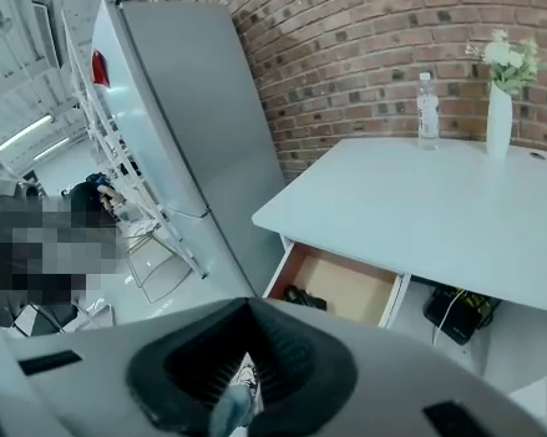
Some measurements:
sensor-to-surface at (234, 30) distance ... 60 centimetres
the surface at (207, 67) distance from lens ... 56 centimetres
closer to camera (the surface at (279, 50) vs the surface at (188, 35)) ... The surface at (188, 35)
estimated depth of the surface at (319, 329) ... 8 centimetres
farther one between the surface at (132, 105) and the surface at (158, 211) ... The surface at (158, 211)
